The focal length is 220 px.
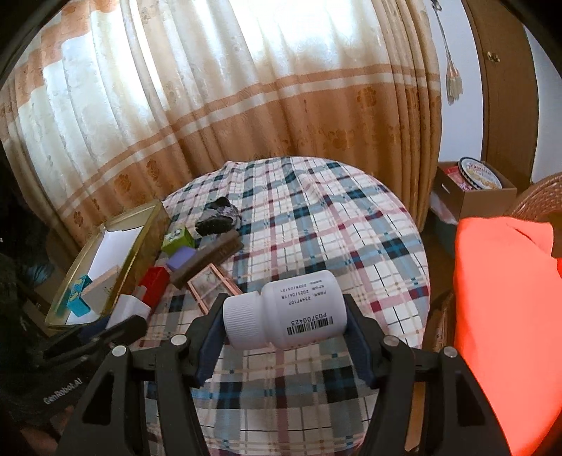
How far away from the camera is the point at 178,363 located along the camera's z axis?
60 millimetres

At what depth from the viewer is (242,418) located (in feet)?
0.363

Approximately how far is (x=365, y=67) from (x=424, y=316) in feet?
2.486

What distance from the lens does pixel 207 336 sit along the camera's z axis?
77 millimetres

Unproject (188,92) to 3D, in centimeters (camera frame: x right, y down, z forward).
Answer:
(-28.4, -44.8, 48.5)

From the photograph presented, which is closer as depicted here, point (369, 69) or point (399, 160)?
point (369, 69)

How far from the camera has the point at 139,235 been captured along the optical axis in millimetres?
277

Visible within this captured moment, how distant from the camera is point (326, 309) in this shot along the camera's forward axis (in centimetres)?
9.2

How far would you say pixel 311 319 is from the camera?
9.1 cm

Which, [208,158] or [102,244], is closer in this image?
[102,244]

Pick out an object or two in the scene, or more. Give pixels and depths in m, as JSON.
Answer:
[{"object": "bottle", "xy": [291, 312], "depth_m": 0.092}]

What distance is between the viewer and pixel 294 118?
570mm

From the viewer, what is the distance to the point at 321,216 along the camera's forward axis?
0.862ft

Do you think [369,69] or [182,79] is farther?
[369,69]

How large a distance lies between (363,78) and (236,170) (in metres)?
0.554

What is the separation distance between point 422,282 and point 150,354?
7.57 inches

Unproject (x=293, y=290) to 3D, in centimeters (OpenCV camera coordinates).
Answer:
(0.5, 2.3, 9.9)

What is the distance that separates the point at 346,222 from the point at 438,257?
2.657ft
